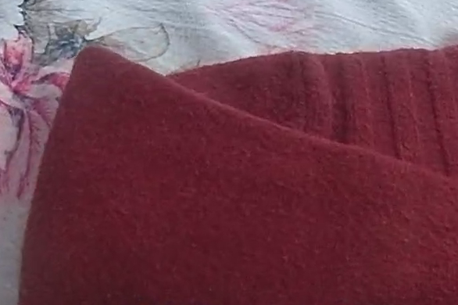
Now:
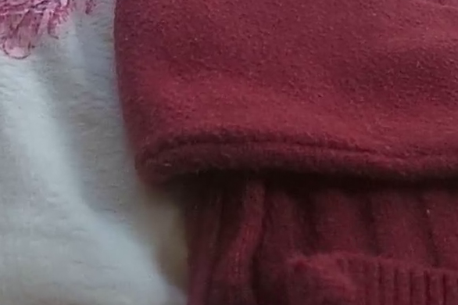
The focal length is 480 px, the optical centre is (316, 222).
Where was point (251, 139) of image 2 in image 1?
out of view
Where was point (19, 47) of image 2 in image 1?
out of view
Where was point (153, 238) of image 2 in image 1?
out of view
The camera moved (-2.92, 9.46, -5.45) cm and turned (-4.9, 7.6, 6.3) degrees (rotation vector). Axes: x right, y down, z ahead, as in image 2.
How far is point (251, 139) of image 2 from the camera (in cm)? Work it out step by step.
Same point in image 1: out of view, so can't triangulate
Estimated depth ~ 15.7 cm
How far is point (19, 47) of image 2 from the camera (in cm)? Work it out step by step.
Same point in image 1: out of view, so can't triangulate
Estimated depth ~ 18.0 cm
